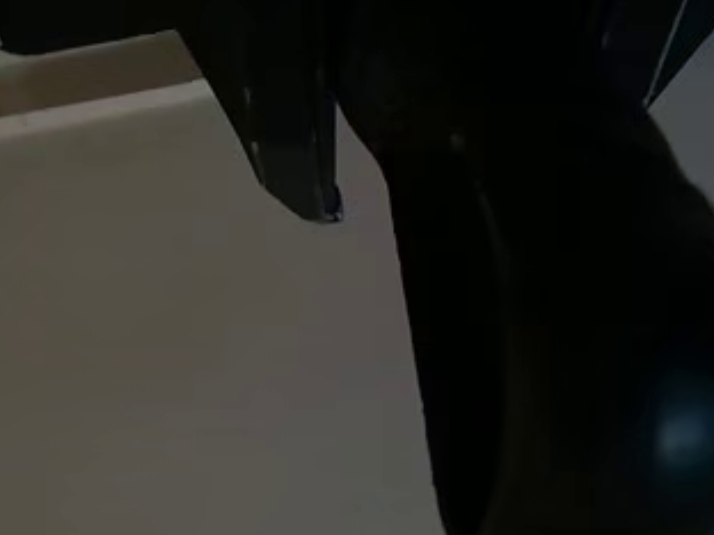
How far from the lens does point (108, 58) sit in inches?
30.21

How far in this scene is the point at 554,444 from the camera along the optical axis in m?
0.061

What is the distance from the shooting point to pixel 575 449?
0.198 feet

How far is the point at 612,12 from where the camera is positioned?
0.072 metres

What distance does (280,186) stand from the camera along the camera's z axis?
97 mm

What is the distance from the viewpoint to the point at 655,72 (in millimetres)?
76

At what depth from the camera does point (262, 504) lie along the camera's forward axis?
45.1 centimetres

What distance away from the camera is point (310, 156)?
8.5cm

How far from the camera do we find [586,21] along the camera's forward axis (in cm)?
7.1
